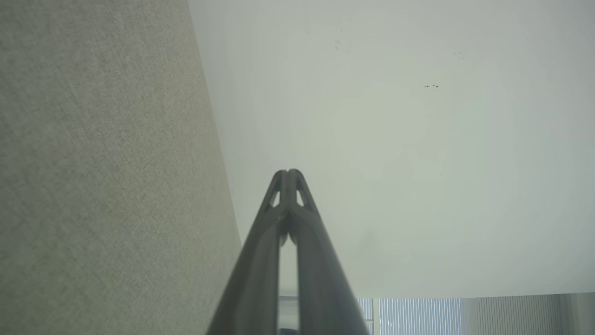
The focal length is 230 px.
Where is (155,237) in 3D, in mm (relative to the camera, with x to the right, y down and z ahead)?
(-135, 74, 212)

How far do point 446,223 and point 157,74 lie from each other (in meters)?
0.993

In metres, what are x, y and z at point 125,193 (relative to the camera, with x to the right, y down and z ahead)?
(-0.137, 0.027, 0.177)

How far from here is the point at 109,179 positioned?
16.2 cm

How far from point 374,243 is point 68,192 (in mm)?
963

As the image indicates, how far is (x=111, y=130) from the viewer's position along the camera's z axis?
0.162 m

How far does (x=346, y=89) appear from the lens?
0.581 meters

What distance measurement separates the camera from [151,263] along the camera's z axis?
8.12 inches

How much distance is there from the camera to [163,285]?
0.223 metres

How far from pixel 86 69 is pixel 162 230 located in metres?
0.153

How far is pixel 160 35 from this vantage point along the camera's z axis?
0.718 ft

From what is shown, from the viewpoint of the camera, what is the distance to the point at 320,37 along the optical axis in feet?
1.698

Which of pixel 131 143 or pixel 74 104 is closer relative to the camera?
pixel 74 104

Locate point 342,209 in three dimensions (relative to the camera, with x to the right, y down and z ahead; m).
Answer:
(0.167, 0.179, 0.818)

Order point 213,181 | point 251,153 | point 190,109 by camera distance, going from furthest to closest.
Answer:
point 251,153 > point 213,181 > point 190,109

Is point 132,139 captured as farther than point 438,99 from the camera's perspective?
No

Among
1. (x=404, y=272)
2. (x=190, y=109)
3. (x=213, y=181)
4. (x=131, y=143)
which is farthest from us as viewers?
(x=404, y=272)

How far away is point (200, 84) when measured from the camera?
31.0cm

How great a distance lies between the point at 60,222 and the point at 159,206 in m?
0.091

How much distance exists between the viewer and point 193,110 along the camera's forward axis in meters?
0.287

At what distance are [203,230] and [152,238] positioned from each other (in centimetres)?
10.7

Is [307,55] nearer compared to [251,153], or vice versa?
[307,55]

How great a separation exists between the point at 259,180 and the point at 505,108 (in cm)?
74.2
